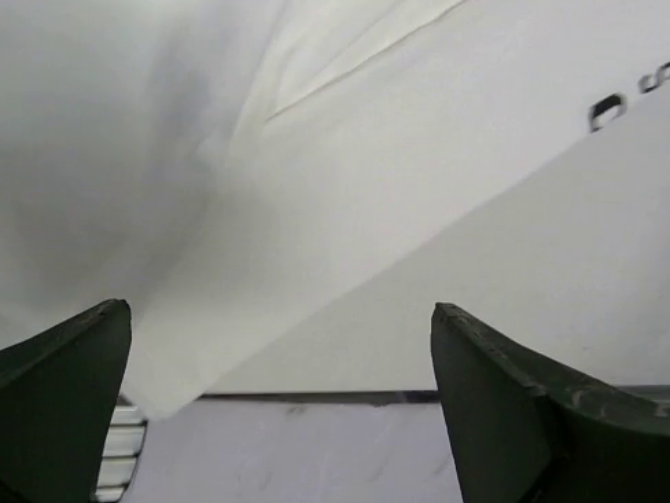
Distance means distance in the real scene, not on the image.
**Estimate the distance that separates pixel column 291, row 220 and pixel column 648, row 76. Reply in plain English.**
I get 8.6in.

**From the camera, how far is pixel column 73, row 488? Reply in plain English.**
Looks like 4.3in.

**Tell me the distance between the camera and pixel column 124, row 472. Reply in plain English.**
Estimated at 13.5in.

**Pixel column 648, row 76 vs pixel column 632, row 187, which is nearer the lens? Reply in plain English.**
Pixel column 648, row 76 is closer.

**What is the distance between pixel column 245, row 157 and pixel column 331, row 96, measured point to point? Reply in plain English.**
Estimated: 2.0in.

